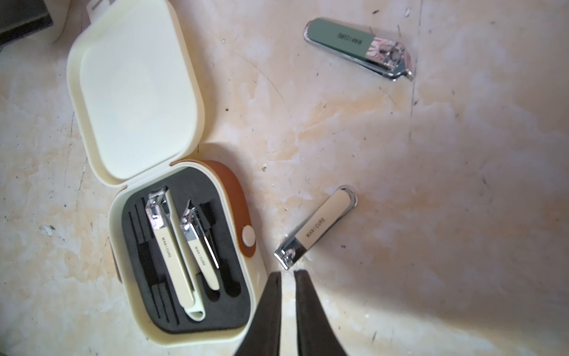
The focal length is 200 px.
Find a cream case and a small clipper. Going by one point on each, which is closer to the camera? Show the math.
Cream case: pixel (135, 94), depth: about 15.3 cm
Small clipper: pixel (340, 203), depth: about 11.6 cm
Compare the depths: 11.6 < 15.3
Closer: small clipper
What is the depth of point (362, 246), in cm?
11.4
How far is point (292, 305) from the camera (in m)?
0.13
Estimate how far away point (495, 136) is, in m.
0.09
